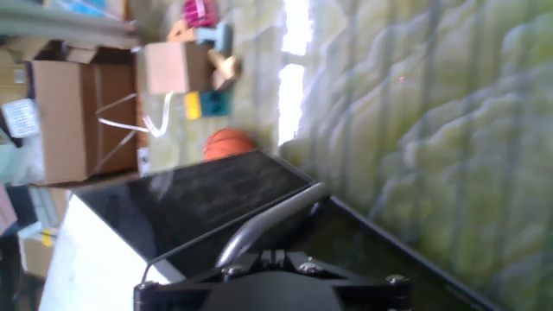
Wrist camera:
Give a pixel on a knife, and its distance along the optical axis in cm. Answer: This photo doesn't show any knife.
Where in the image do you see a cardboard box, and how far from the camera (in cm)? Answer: (78,112), 157.5cm
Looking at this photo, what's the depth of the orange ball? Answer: Approximately 46.3cm.
